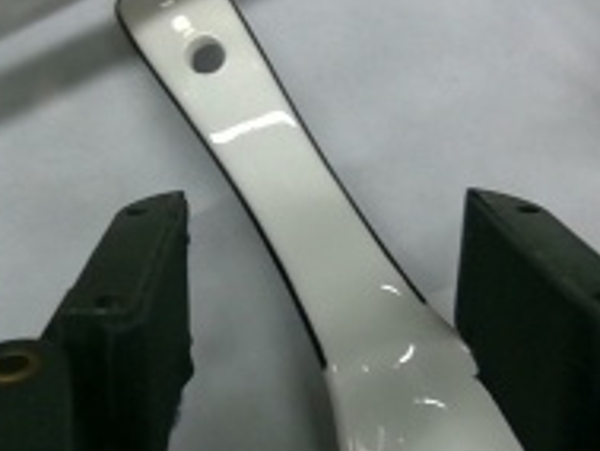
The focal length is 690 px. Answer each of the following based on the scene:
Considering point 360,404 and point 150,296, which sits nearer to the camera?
point 150,296

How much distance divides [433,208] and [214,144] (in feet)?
0.13

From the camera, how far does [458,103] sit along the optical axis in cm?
12.0

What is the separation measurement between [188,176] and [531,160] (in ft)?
0.20

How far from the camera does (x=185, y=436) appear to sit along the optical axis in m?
0.11

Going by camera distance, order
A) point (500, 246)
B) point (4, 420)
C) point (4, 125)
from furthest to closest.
1. point (4, 125)
2. point (500, 246)
3. point (4, 420)

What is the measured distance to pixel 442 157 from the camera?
119mm

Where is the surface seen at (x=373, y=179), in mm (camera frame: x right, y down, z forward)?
(12, -8, 118)

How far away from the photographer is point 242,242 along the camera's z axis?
11.4cm

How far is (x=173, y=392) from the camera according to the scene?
0.264ft

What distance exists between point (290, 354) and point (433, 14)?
2.49 inches

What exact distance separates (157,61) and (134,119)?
1.0 centimetres

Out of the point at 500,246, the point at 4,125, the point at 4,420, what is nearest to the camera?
the point at 4,420

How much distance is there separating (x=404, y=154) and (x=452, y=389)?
40 mm

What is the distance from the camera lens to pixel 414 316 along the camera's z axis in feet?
0.36

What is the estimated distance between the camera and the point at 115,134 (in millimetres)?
112

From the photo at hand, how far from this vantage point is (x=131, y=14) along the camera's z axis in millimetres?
109

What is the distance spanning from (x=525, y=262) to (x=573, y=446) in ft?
0.07

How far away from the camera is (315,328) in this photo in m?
0.11

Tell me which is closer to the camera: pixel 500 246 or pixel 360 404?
pixel 500 246

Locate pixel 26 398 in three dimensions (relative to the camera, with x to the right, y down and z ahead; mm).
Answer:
(-24, 15, 60)

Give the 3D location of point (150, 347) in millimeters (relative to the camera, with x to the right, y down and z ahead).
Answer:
(-15, 12, 70)
